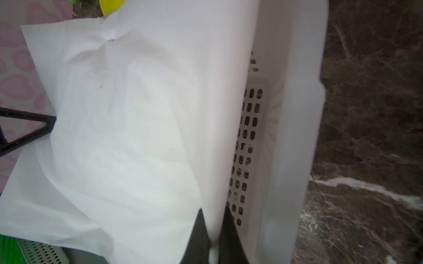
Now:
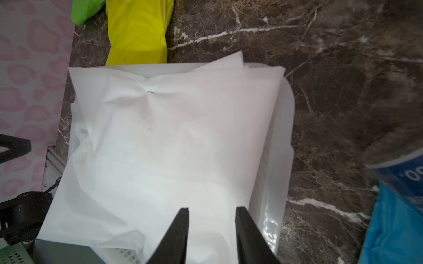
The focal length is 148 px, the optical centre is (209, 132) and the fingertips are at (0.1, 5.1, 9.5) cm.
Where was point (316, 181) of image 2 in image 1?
[355, 154]
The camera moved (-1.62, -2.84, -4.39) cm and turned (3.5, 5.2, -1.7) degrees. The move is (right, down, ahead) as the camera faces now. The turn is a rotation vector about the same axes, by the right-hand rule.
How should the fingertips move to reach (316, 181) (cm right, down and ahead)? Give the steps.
Match in image 1: (355, 154)
Lens distortion: small, but non-square pixels can throw off triangulation
Estimated depth ≈ 19.5 cm
Right of the camera ≈ 14.1 cm
Down from the camera ≈ 6.1 cm
Offset = (right, down, depth) − fingertips = (14.1, 6.1, 19.5) − (0.1, 5.1, 9.5) = (14.0, 1.0, 10.0) cm
Would the fingertips close on that exact spot? no
